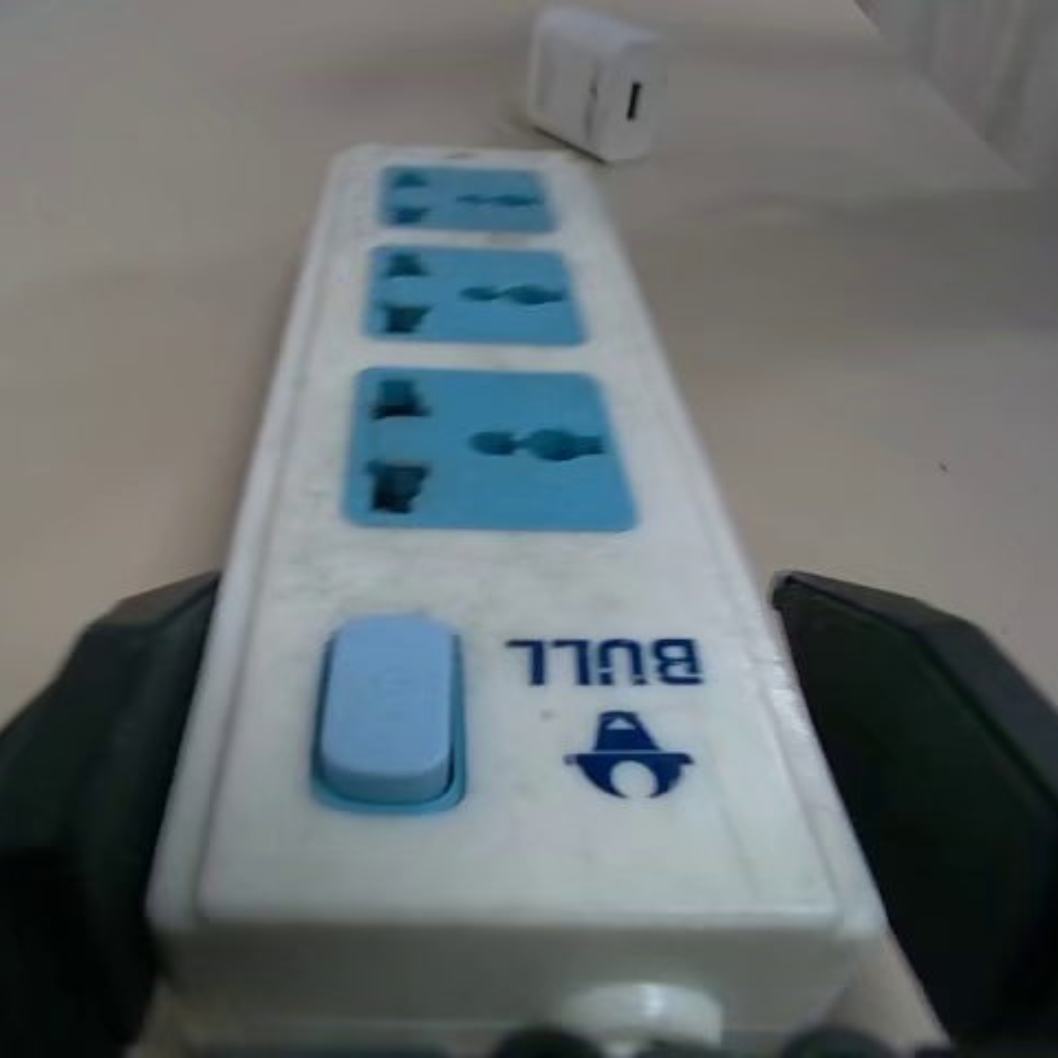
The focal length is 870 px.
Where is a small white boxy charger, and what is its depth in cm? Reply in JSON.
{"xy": [594, 65], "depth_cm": 25.9}
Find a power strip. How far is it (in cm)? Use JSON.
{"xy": [501, 787], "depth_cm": 6.9}
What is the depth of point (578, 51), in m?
0.261
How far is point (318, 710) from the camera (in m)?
0.074
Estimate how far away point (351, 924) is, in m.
0.061
